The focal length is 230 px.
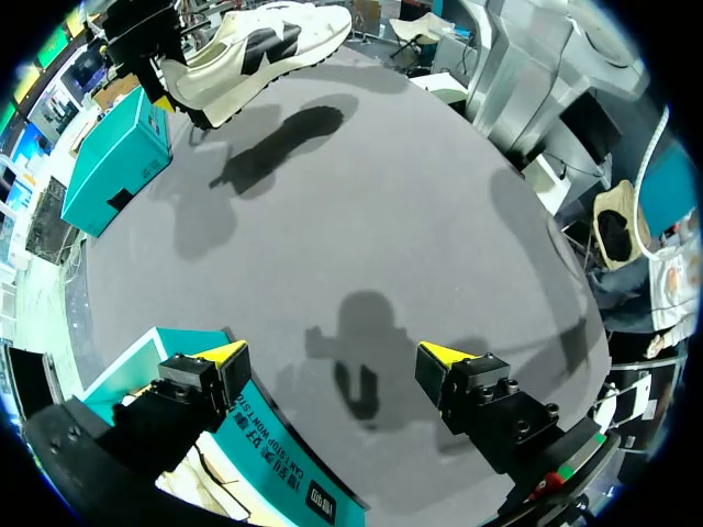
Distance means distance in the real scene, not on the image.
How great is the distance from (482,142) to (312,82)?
41.7 centimetres

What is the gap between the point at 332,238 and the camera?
32.5 centimetres

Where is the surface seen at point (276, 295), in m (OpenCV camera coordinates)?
(-0.091, 0.045, 0.303)

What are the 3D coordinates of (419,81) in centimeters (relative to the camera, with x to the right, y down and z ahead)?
(33.4, -80.4, 75.9)

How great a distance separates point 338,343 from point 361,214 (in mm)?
183

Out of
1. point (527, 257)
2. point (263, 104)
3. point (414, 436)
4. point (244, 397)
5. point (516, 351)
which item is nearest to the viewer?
point (244, 397)

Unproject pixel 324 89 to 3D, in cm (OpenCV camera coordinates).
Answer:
(-4.4, -40.0, 42.6)

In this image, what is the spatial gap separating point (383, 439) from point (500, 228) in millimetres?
375

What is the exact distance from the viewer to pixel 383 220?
1.089 ft

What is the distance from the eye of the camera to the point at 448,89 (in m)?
0.753

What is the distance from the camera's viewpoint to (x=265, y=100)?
421 millimetres

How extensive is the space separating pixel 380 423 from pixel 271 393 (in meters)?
0.151

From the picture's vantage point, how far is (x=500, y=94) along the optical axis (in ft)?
1.475

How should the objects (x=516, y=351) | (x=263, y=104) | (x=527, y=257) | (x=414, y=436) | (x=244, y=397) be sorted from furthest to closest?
(x=263, y=104), (x=527, y=257), (x=516, y=351), (x=414, y=436), (x=244, y=397)

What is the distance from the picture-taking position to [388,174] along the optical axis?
0.354 metres

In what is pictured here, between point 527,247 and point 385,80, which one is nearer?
point 527,247

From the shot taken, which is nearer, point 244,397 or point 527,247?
point 244,397

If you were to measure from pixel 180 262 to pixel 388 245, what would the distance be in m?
0.333

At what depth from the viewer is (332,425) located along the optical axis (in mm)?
254

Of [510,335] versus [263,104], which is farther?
[263,104]

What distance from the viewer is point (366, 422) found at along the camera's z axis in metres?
0.255

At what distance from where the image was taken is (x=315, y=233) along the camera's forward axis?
32.7cm

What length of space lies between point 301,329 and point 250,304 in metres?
0.079
